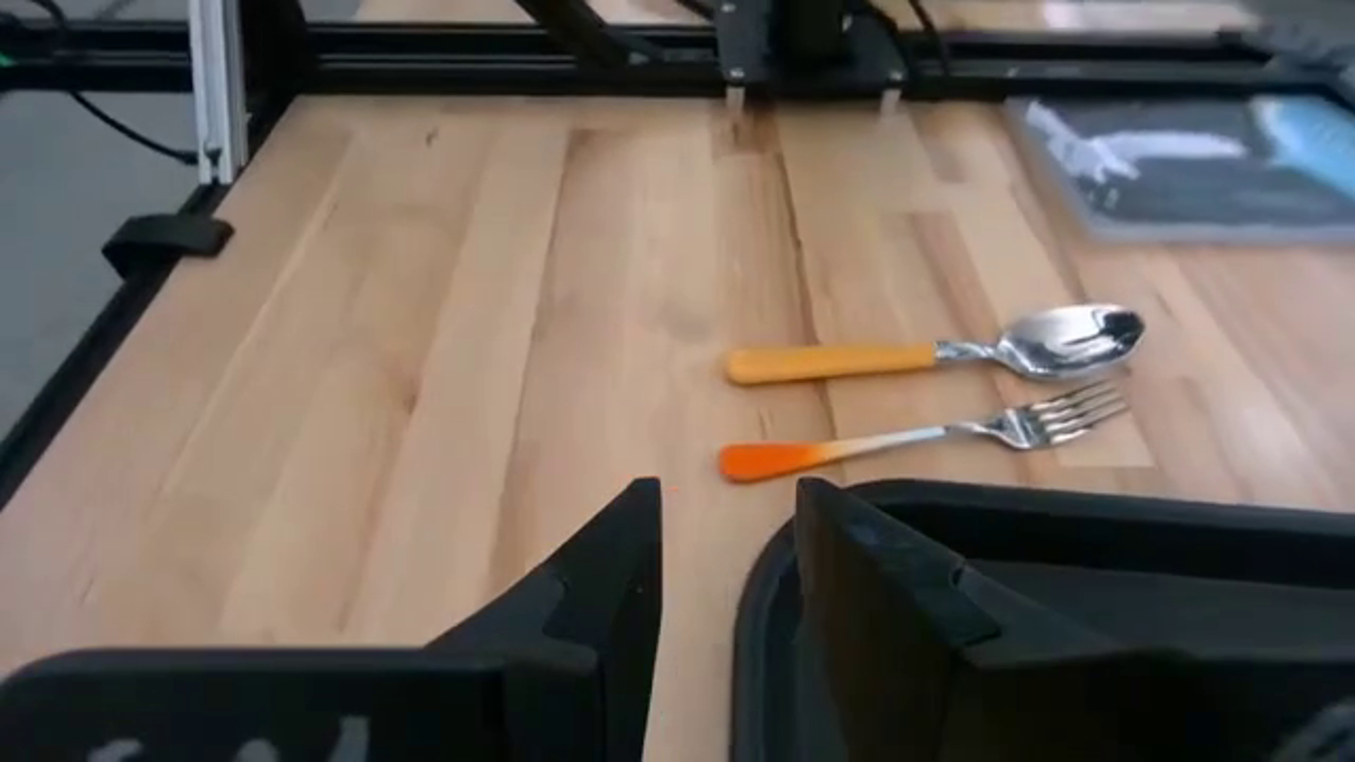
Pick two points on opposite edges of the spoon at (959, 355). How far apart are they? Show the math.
Actual size ≈ 18.6 cm
Endpoints: (745, 384), (1142, 332)
Apparent size = sqrt((1142 - 745)^2 + (384 - 332)^2) = 400 px
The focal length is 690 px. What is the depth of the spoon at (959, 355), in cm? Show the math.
Distance = focal length * actual size / apparent size = 690 * 18.6 / 400 = 32.1 cm
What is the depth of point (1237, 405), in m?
0.309
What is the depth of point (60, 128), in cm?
44.9
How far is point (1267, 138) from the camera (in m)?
0.440
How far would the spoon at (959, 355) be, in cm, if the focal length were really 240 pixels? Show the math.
Distance = focal length * actual size / apparent size = 240 * 18.6 / 400 = 11.2 cm
